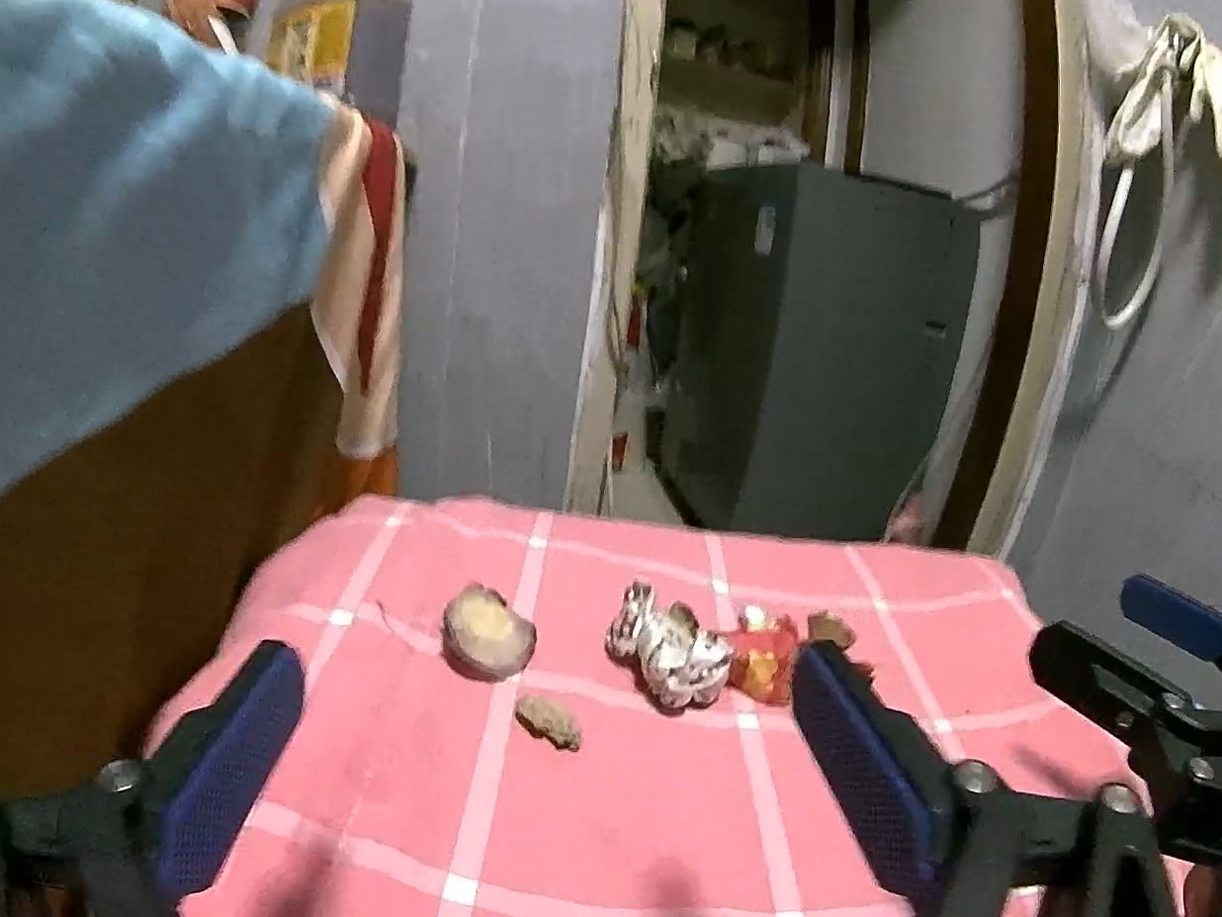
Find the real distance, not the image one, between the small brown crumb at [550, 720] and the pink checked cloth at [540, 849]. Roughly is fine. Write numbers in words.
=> five centimetres
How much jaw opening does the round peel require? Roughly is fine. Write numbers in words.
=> four centimetres
